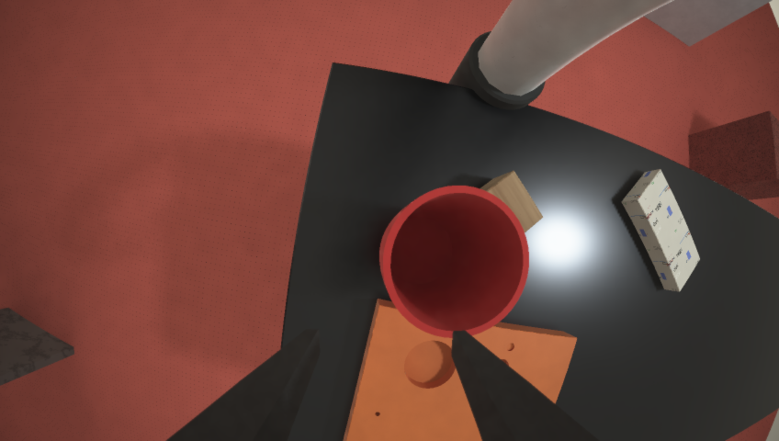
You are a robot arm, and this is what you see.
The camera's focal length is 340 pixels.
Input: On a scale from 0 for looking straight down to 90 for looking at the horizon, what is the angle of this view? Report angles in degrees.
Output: About 5°
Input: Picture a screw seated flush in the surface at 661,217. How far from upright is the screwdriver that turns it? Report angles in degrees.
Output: About 0°
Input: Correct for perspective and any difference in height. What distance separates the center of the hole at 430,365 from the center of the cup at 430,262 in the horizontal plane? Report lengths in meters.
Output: About 0.10 metres
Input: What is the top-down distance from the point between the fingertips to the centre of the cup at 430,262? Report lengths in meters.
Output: About 0.06 metres
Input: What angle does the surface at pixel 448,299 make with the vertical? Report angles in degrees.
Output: About 4°
